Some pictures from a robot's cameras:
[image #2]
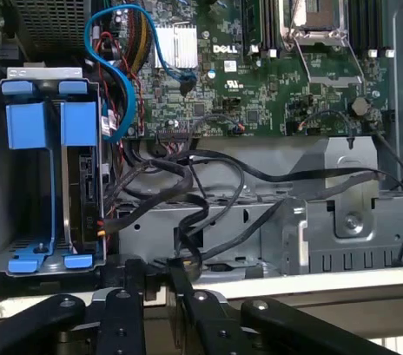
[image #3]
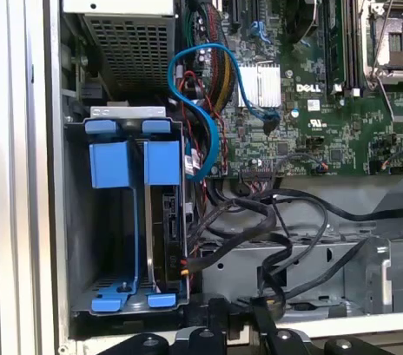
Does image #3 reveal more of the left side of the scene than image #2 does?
Yes

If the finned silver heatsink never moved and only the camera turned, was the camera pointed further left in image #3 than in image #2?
Yes

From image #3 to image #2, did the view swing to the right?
Yes

